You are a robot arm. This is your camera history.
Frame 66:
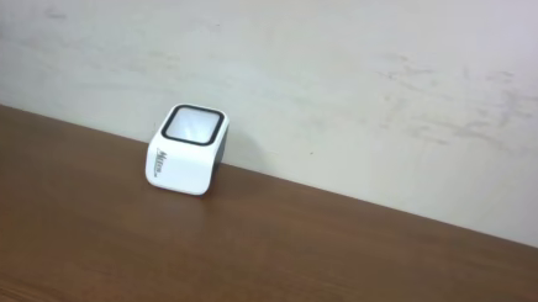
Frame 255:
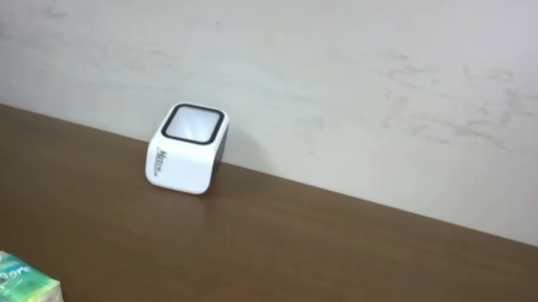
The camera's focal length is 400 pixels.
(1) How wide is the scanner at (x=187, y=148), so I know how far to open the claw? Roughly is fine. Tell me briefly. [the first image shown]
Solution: Close to 4 inches.
